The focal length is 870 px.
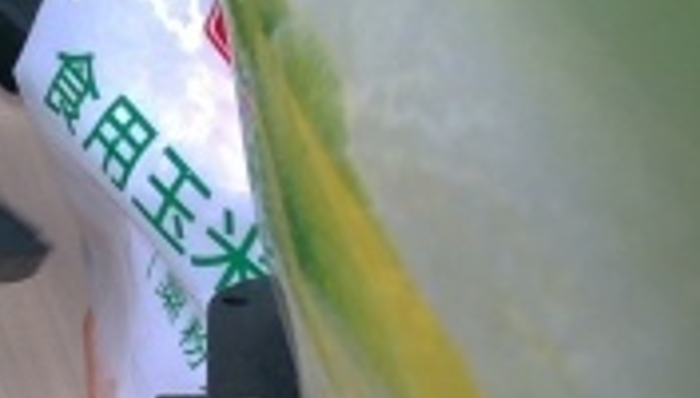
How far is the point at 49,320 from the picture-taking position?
0.773ft

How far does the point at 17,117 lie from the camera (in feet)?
0.932

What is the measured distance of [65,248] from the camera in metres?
0.249

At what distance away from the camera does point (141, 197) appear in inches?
4.42

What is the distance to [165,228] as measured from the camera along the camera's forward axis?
0.113 m
